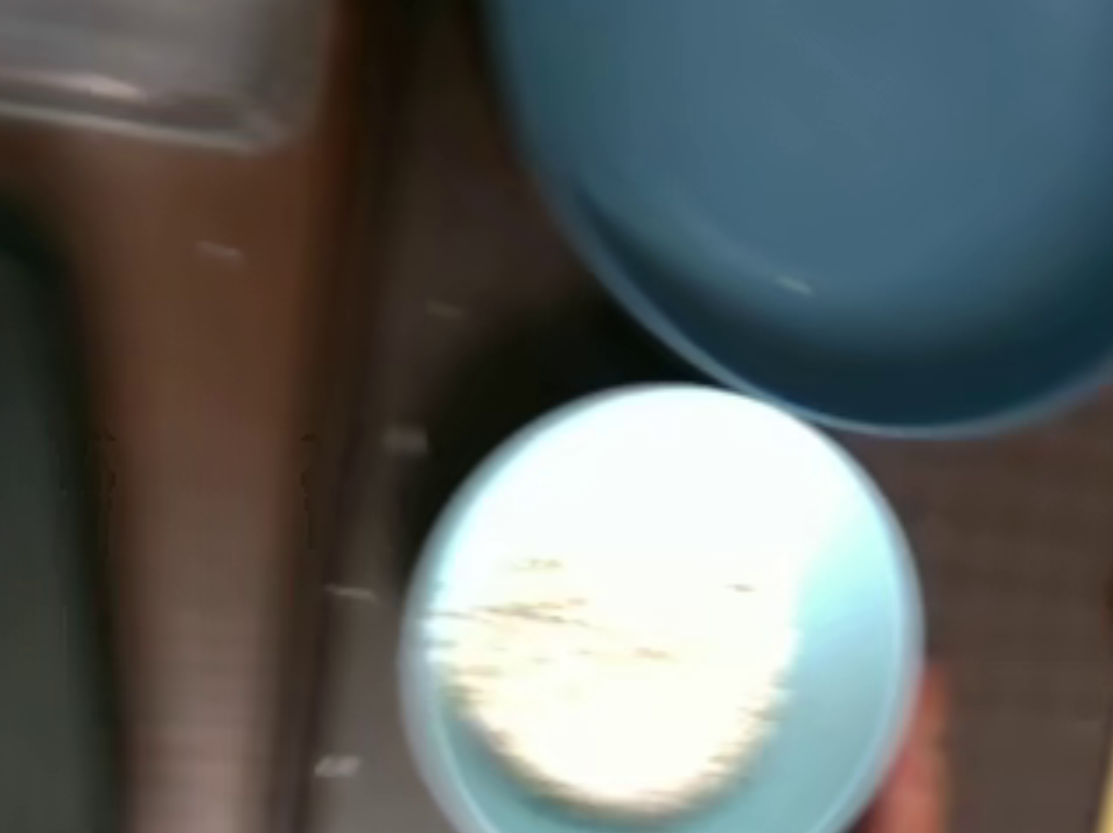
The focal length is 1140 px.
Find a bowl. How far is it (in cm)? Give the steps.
Pixel: (659, 467)
Endpoints: (400, 649), (918, 649)
Size in pixels = 918 - 400 = 518 px
Real size ≈ 12.3 cm
Distance from the camera = focal length × real size / size in pixels = 1140 × 12.3 / 518 = 27.1 cm
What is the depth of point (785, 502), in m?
0.279
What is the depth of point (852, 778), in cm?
27.4
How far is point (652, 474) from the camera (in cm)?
28.4
